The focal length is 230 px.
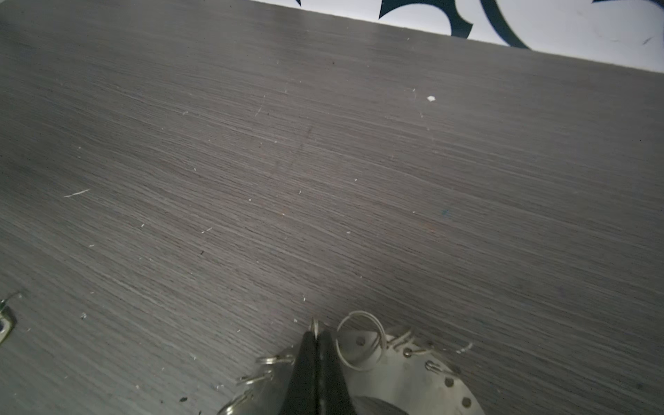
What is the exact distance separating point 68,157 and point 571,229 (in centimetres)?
45.9

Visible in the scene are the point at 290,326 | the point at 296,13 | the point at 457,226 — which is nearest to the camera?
the point at 290,326

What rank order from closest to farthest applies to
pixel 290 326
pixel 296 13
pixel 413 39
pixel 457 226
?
pixel 290 326 < pixel 457 226 < pixel 413 39 < pixel 296 13

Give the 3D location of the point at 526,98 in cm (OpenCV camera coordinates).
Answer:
(19.5, -10.3, 25.1)

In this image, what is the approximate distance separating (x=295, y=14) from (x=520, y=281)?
1.273 ft

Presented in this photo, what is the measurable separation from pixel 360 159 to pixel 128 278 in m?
0.212

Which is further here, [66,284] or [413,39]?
[413,39]

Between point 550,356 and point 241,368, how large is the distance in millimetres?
194

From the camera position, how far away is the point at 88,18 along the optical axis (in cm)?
33.6

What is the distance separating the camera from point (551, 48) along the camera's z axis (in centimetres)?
30.5

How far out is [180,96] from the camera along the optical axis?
0.258 meters

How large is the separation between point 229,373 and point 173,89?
0.285m

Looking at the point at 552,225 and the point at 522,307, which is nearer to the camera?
the point at 522,307

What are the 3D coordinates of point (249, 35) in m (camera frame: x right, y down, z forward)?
(-0.113, -0.217, 0.308)

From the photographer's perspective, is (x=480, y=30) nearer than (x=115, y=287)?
No

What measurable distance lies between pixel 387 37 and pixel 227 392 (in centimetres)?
37.1

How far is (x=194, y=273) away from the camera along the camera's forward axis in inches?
6.81

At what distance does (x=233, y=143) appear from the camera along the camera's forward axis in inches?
8.93

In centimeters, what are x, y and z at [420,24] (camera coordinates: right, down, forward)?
(11.9, -23.5, 33.0)

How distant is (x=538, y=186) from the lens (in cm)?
20.6

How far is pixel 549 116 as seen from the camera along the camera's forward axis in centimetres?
24.0

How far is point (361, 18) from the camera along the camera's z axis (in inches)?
13.66

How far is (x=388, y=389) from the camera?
0.469 ft
